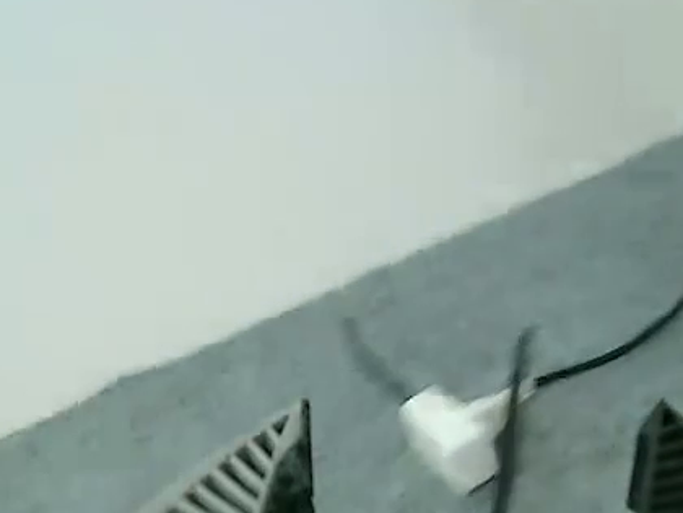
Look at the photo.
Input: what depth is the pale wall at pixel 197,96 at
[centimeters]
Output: 44.9
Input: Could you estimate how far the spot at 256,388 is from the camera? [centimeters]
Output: 45.0
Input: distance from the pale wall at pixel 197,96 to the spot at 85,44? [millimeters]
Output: 65
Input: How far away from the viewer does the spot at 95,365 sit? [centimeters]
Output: 49.9
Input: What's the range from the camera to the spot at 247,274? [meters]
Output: 0.499
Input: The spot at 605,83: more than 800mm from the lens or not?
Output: no
